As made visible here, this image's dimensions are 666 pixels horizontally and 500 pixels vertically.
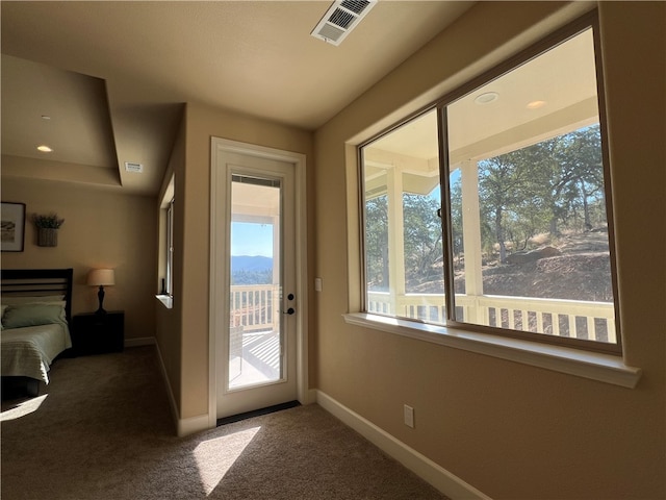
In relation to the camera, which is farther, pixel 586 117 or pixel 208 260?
pixel 208 260

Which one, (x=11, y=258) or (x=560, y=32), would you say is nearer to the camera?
(x=560, y=32)

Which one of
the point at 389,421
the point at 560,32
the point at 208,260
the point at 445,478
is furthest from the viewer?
the point at 208,260

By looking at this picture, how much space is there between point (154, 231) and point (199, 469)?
445 centimetres

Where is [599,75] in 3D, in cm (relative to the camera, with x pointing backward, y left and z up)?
(-131, -107, 70)

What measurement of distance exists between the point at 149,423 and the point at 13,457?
2.51 feet

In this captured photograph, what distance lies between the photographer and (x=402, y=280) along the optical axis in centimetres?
238

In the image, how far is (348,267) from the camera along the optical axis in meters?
2.56

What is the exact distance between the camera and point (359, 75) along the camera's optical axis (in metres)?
2.21

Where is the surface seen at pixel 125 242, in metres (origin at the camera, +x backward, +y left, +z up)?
(-5.27, 3.36, 0.13)

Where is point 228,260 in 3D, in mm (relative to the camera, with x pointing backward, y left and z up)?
(-2693, 864, -90)

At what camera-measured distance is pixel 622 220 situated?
115 cm

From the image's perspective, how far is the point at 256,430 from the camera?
2.40 metres

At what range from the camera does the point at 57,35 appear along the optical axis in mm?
1803

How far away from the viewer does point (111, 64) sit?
6.75 feet

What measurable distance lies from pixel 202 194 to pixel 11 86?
181 cm

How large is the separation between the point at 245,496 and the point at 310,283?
5.36ft

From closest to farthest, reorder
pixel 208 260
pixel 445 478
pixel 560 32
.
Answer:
1. pixel 560 32
2. pixel 445 478
3. pixel 208 260

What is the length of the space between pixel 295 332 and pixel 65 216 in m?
4.31

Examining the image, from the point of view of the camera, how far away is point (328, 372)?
9.18ft

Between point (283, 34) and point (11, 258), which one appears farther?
point (11, 258)

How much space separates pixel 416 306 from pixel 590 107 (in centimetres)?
140

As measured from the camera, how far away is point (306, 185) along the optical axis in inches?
119
